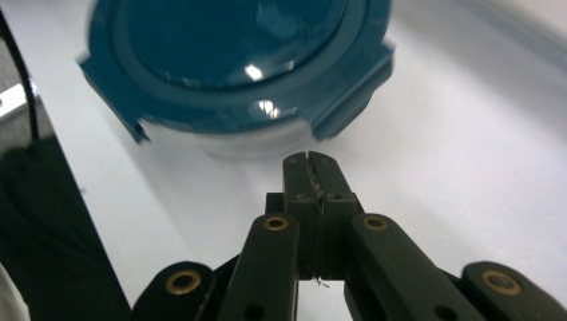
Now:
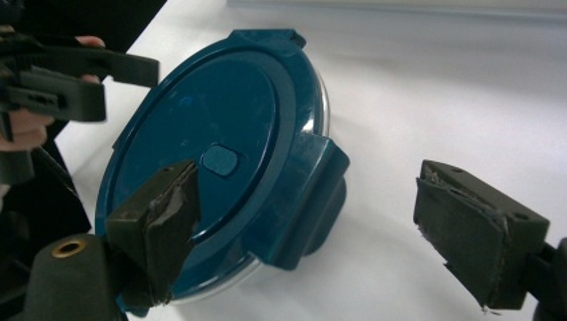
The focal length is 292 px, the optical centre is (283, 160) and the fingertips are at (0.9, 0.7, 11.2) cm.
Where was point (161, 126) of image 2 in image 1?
out of view
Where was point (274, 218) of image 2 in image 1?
[331, 88]
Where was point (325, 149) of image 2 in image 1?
[386, 56]
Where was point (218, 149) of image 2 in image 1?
[277, 11]
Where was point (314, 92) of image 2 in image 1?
[388, 5]
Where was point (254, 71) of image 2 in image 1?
out of view
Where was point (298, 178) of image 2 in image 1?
[359, 65]
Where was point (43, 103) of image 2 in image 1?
out of view
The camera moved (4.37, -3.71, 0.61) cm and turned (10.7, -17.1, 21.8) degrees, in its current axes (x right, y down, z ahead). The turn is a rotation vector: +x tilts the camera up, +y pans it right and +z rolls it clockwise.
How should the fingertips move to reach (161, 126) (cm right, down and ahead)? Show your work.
Same point in image 1: out of view, so can't triangulate
Depth by eye ≈ 17.3 cm
Right of the camera = (x − centre x) × depth / focal length = (161 − 283) × 17.3 / 292 = -7.2 cm
Down from the camera = (y − centre y) × depth / focal length = (126 − 160) × 17.3 / 292 = -2.0 cm
From the fingertips = (right, down, depth) − fingertips = (-7.2, -2.0, 17.3) − (0.9, 0.7, 11.2) = (-8.1, -2.7, 6.1) cm
Between the fingers? no
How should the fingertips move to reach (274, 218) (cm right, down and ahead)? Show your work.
Same point in image 1: (331, 88)
Lens distortion: small
Without the rotation = (331, 88) rotated by (-10.7, 17.1, -21.8) degrees = (400, 109)
Shift in x = 400 − 274 = 126 px
Pixels from centre = 400 − 283 = 117 px
Depth = (focal length × move right − pixels from centre × move ahead) / shift = (292 × 4.37 − 117 × 0.61) / 126 = (1276.04 − 71.37) / 126 = 1204.67 / 126 = 9.6 cm
Right of the camera = (x − centre x) × depth / focal length = (274 − 283) × 9.6 / 292 = -0.3 cm
Down from the camera = (y − centre y) × depth / focal length = (218 − 160) × 9.6 / 292 = 1.9 cm
From the fingertips = (right, down, depth) − fingertips = (-0.3, 1.9, 9.6) − (0.9, 0.7, 11.2) = (-1.2, 1.2, -1.6) cm
Between the fingers? yes
